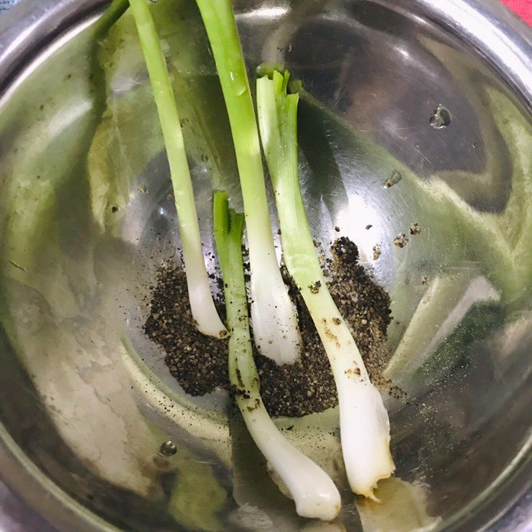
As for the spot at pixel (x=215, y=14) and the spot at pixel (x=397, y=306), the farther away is the spot at pixel (x=397, y=306).
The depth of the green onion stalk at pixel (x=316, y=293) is 0.257 m.
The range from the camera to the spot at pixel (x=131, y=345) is 0.268 m.
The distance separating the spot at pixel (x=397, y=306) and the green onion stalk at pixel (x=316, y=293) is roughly 0.035 m.
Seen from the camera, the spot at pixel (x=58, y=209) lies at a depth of 0.251 m.
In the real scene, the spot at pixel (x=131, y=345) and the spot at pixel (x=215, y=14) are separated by 0.110 m, point to point.
